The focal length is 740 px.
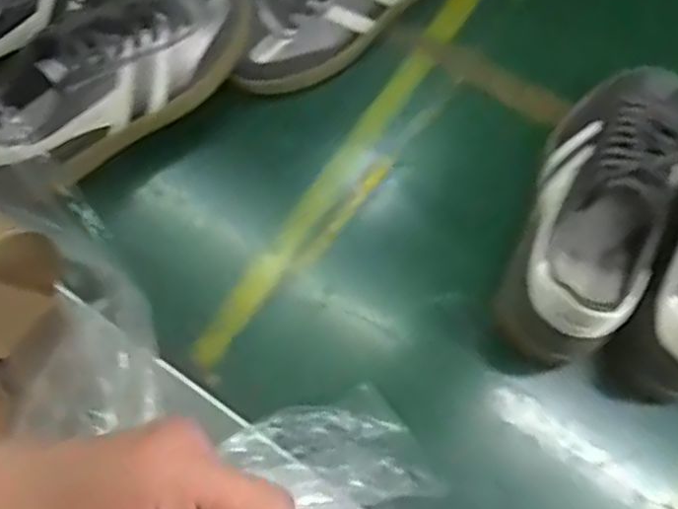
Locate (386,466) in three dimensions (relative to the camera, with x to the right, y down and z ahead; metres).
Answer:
(0.031, 0.144, 0.515)

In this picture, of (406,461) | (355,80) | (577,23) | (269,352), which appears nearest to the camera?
(406,461)

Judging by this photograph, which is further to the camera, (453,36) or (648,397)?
(453,36)

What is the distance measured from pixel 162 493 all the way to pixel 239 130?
0.46 metres

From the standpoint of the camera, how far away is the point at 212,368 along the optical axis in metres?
0.57

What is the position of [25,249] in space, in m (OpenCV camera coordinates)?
(-0.197, -0.004, 0.438)

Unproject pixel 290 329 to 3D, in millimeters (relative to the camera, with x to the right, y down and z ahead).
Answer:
(-40, 59, 580)

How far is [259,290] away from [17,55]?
0.29m

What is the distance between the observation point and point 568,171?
0.61 metres

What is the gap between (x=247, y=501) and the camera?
24.8cm

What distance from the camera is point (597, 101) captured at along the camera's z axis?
25.96 inches

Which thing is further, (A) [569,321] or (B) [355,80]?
(B) [355,80]

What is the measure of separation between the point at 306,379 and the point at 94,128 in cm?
25.9

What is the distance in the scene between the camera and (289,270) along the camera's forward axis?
0.62m

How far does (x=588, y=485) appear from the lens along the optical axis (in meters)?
0.57

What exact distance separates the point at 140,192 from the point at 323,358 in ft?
0.73

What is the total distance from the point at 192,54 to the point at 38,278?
223 millimetres

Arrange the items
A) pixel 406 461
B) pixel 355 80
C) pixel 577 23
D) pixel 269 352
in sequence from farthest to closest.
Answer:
pixel 577 23
pixel 355 80
pixel 269 352
pixel 406 461

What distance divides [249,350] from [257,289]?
5.6 cm

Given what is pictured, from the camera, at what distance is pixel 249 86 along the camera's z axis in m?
0.64

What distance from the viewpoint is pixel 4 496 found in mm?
238

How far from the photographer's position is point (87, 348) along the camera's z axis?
48.6 cm

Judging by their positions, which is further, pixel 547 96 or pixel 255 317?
pixel 547 96
